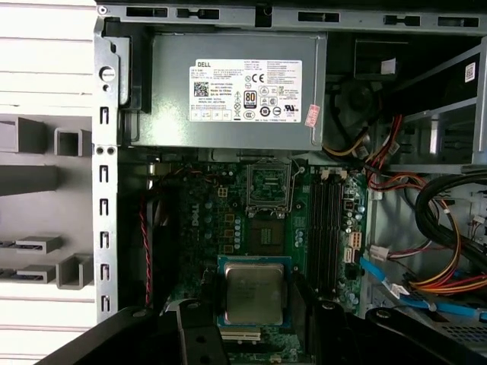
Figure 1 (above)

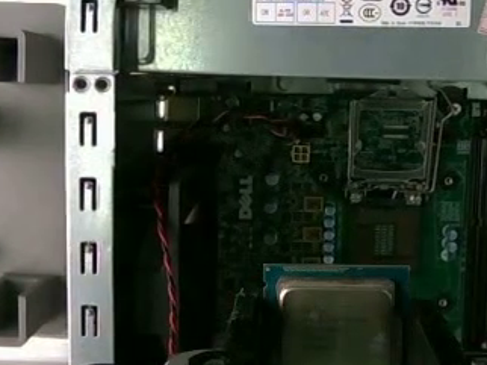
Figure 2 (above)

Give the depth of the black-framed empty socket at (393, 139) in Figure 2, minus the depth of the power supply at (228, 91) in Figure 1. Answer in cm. 15.0
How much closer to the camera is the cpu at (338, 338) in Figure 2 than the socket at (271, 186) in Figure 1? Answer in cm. 19.9
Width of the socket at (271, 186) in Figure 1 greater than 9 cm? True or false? False
